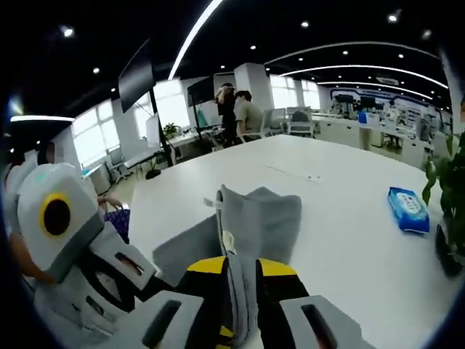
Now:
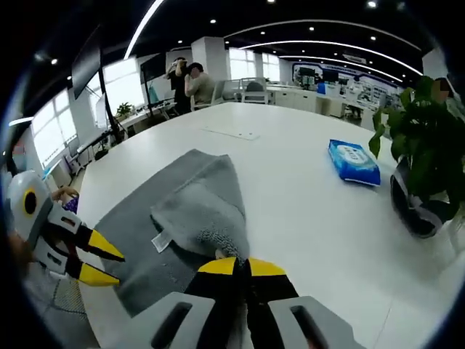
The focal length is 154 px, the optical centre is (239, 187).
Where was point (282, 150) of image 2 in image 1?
[352, 199]
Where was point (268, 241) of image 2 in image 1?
[352, 292]
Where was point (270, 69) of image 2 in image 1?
[310, 96]
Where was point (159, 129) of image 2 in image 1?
[214, 158]
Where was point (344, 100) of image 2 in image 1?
[384, 129]
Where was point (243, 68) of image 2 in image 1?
[284, 96]
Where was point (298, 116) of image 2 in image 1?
[353, 155]
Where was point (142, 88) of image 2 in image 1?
[189, 110]
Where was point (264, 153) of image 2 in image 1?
[337, 202]
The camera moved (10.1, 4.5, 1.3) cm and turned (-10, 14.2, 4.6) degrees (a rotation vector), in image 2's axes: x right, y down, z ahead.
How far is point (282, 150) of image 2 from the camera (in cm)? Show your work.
Match in image 1: (352, 199)
Lens distortion: too large to triangulate
Depth by eye: about 39.7 cm
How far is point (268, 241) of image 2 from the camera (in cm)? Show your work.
Match in image 1: (352, 292)
Lens distortion: too large to triangulate
Depth by eye: about 19.5 cm
